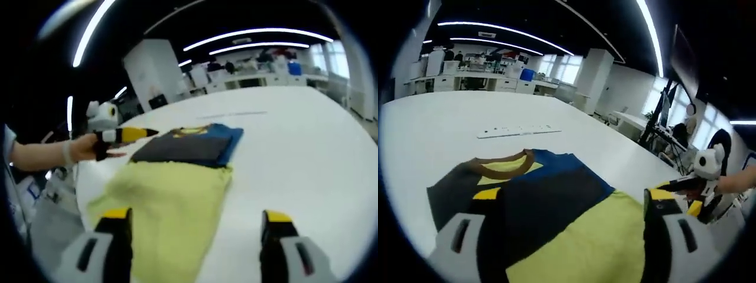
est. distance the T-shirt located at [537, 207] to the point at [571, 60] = 256.1 inches
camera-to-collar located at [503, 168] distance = 8.1 inches
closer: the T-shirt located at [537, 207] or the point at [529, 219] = the point at [529, 219]
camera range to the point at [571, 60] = 209.5 inches
